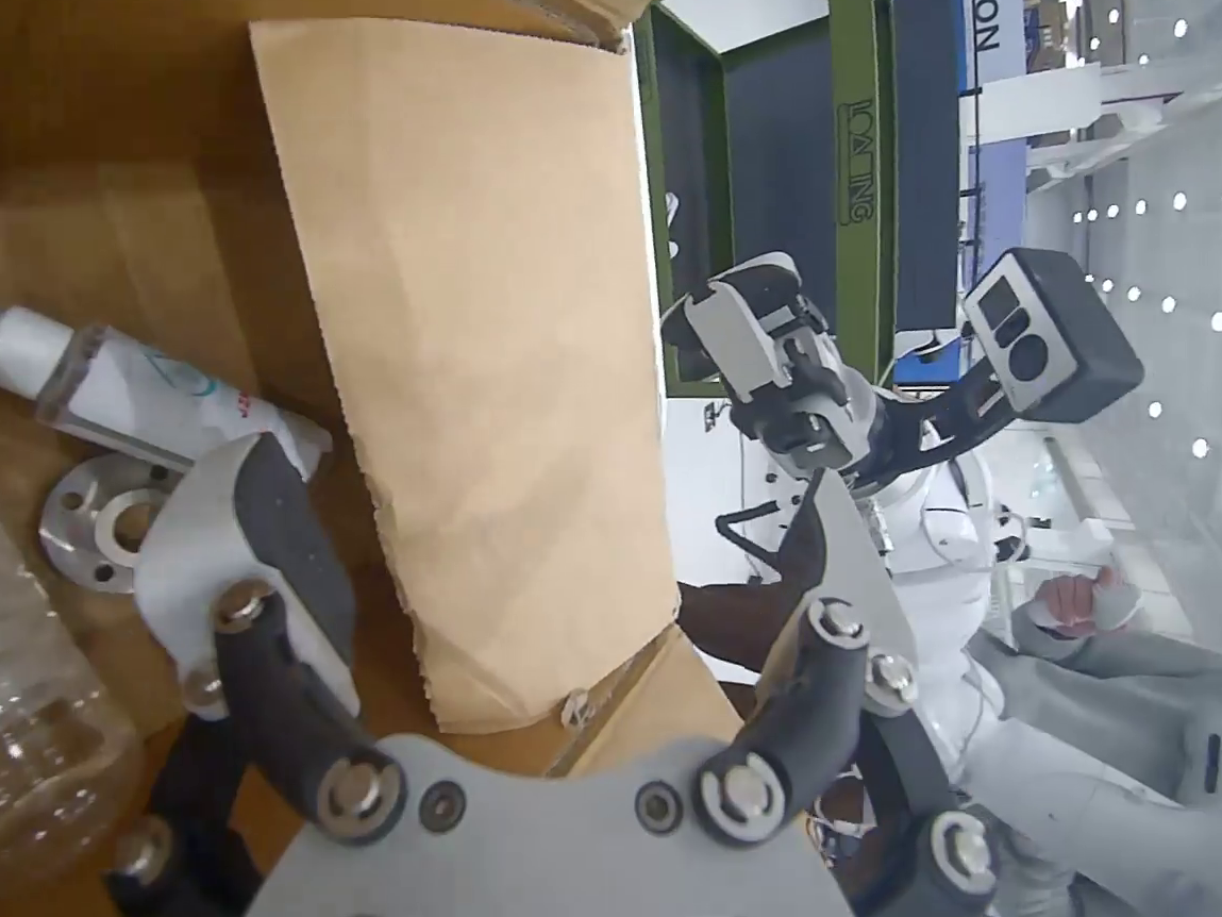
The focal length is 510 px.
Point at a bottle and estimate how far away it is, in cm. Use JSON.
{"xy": [94, 383], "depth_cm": 15.3}
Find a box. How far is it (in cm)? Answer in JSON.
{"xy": [89, 164], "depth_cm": 16.9}
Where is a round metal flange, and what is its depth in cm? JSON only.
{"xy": [99, 512], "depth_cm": 17.2}
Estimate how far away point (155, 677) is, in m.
0.201
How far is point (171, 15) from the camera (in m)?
0.114
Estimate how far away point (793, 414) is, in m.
0.220
